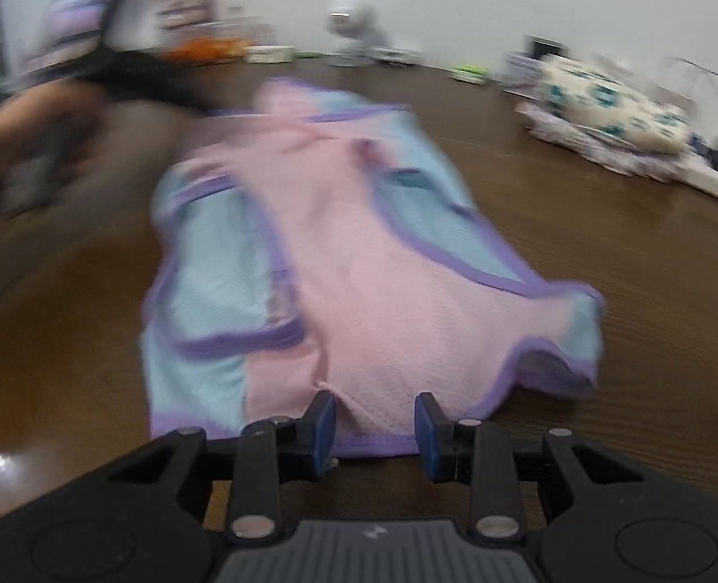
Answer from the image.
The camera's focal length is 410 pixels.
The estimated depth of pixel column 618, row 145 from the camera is 0.35 metres.
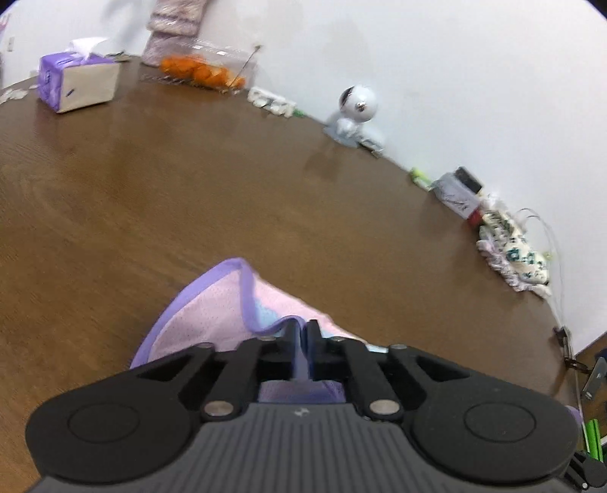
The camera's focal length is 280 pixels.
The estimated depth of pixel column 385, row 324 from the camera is 0.24 metres.
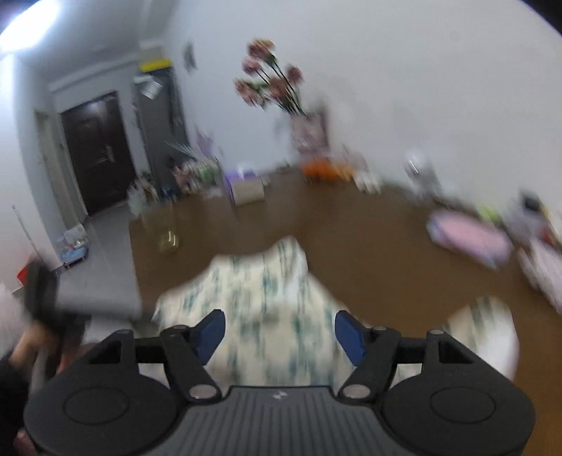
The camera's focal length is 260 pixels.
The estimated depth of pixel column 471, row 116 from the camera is 0.45 metres.
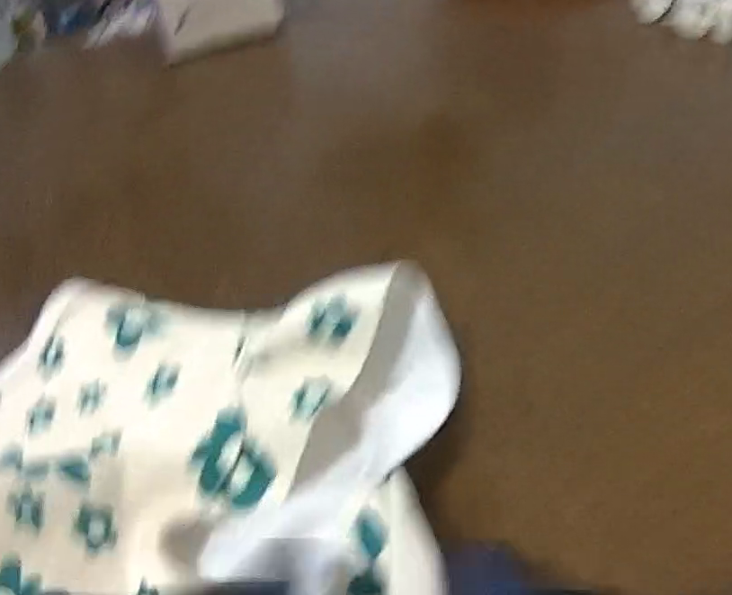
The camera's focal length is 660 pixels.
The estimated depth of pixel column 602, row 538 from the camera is 0.20 metres.
